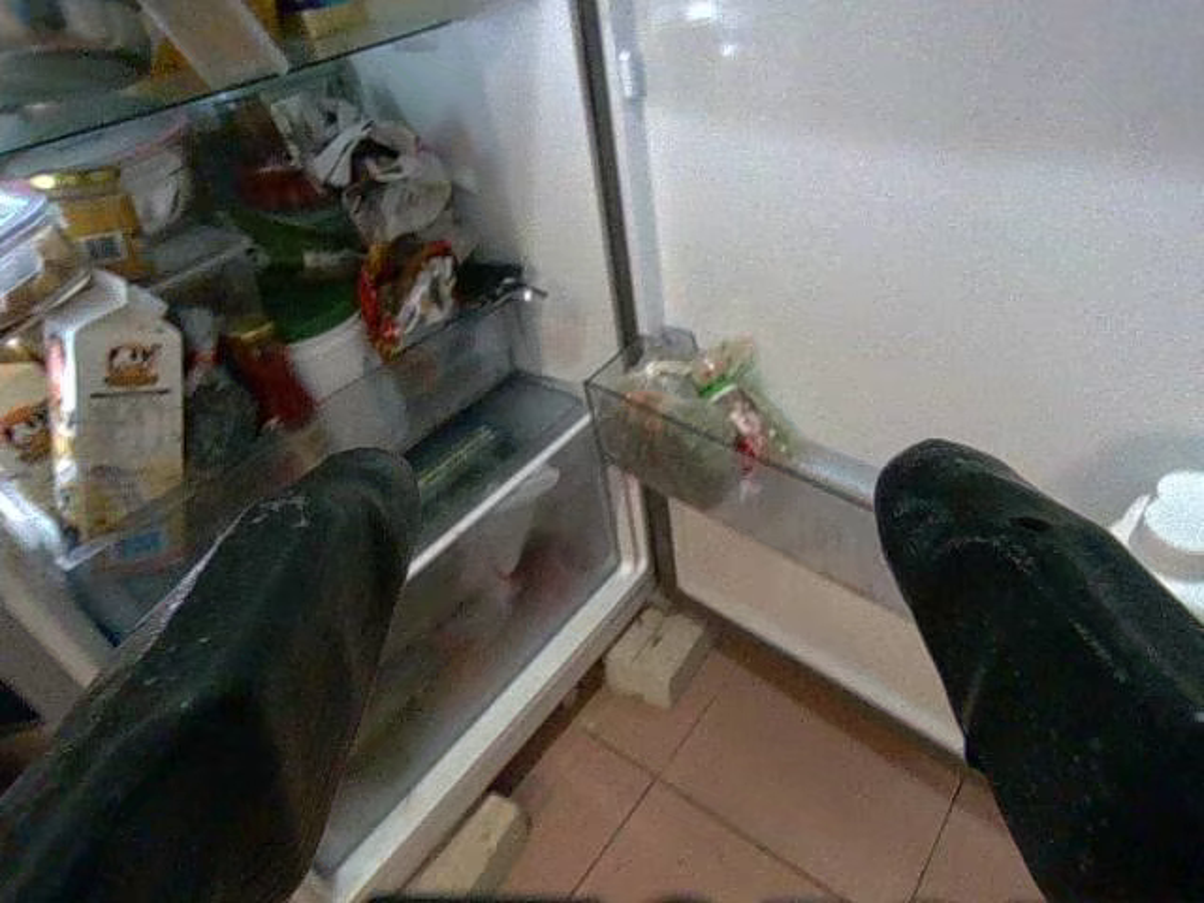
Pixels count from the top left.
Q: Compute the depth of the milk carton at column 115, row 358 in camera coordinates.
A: Approximately 53.0 centimetres.
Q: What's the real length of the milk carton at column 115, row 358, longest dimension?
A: Approximately 17.7 centimetres.
